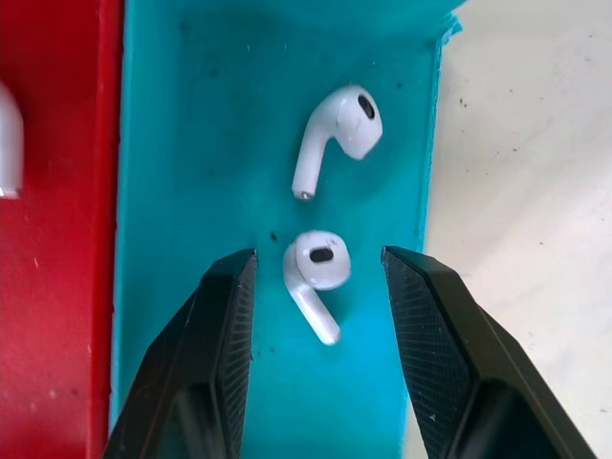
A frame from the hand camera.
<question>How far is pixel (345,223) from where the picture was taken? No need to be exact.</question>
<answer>Around 12 cm.</answer>
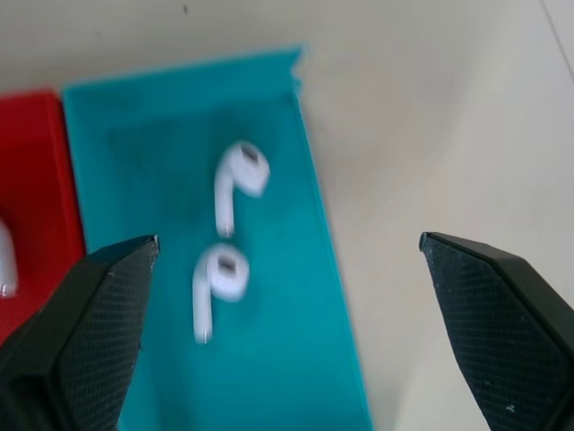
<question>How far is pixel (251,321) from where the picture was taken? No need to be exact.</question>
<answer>Around 17 cm.</answer>
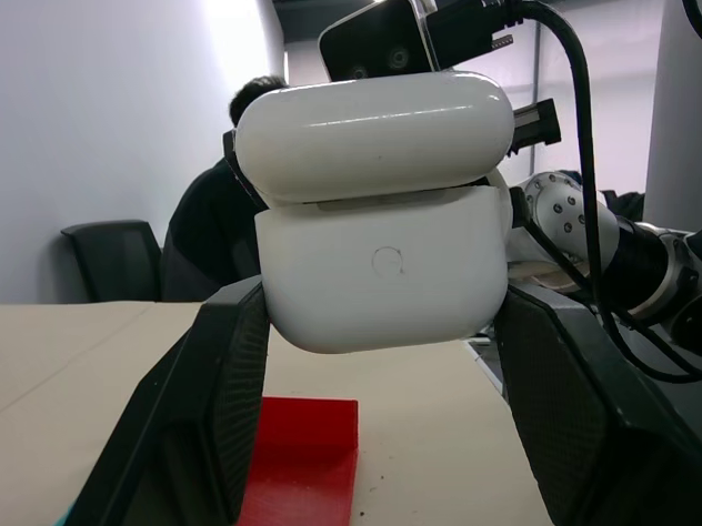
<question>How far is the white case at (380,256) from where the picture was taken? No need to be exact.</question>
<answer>Around 8 cm.</answer>
